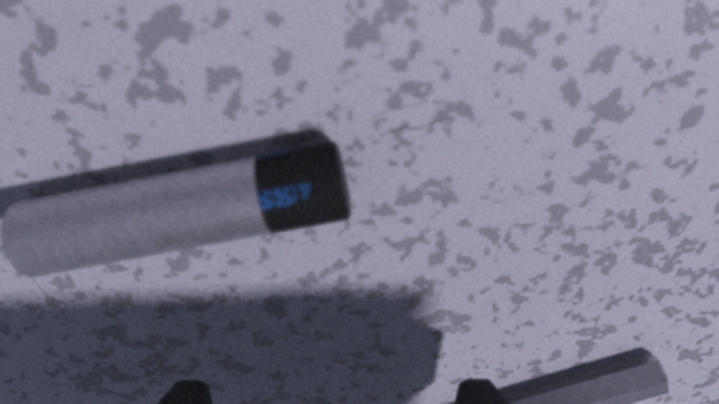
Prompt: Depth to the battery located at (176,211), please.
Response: approx. 7.0 centimeters

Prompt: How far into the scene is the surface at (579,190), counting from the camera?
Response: approx. 8.5 centimeters

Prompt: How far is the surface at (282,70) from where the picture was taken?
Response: approx. 7.0 centimeters

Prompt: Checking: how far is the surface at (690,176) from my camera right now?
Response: approx. 8.5 centimeters

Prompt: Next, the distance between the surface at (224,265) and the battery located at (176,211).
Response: approx. 2.1 centimeters

